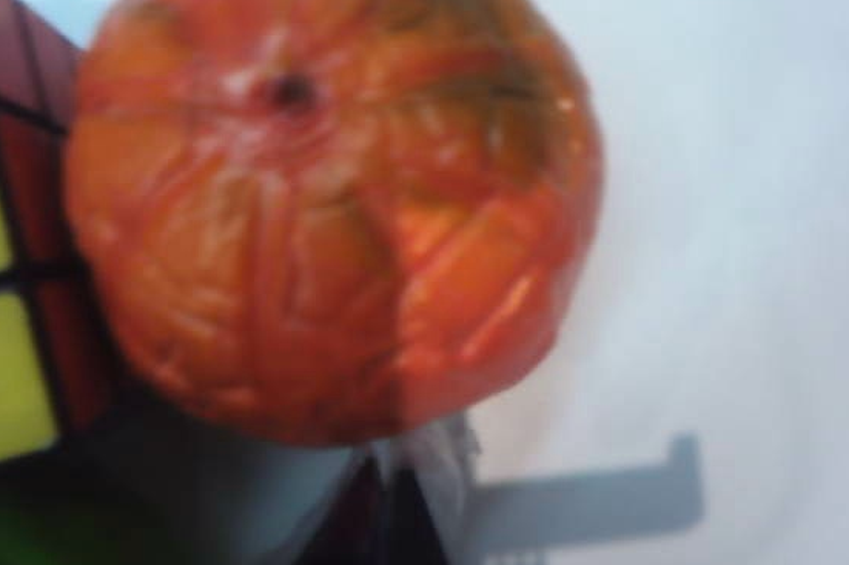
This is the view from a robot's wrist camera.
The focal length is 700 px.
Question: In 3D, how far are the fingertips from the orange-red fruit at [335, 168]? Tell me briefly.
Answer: 5.0 centimetres in a straight line.

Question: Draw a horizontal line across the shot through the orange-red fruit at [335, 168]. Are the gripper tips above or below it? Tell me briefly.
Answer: In the shot, the gripper tips are below the orange-red fruit at [335, 168].

